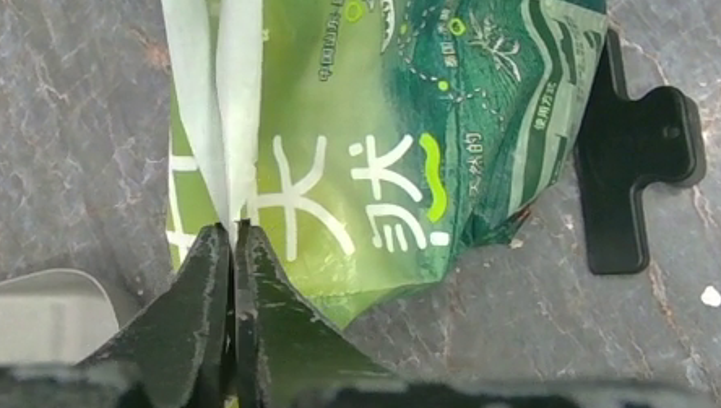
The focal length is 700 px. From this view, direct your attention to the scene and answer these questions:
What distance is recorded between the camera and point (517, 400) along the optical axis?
36 millimetres

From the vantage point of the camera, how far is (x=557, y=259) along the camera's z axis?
0.309m

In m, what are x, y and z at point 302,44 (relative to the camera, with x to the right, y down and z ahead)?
(-0.014, -0.038, 0.164)

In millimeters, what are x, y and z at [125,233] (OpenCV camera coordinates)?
(-134, 17, 388)

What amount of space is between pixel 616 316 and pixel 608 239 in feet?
0.100

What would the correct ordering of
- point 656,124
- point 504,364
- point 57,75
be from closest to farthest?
point 656,124 < point 504,364 < point 57,75

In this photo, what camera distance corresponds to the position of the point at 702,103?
0.973 ft

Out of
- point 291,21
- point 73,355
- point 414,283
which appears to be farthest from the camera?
point 73,355

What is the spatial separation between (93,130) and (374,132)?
0.901ft

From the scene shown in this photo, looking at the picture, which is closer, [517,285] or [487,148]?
[487,148]

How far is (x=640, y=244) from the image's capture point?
0.294 metres

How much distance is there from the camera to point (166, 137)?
1.260 feet

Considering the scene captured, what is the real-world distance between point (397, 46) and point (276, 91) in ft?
0.138

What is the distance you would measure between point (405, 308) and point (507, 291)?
45mm

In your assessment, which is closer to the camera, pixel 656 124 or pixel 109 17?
pixel 656 124

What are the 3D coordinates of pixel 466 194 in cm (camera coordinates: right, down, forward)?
(2.8, -0.3, 20.2)

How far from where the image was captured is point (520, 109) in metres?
0.218

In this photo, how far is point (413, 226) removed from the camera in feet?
0.621

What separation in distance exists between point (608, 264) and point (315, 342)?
233 mm

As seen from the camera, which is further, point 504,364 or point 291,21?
point 504,364

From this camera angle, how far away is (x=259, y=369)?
0.078 meters

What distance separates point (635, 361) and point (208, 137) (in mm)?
223

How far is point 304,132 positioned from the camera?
0.565ft
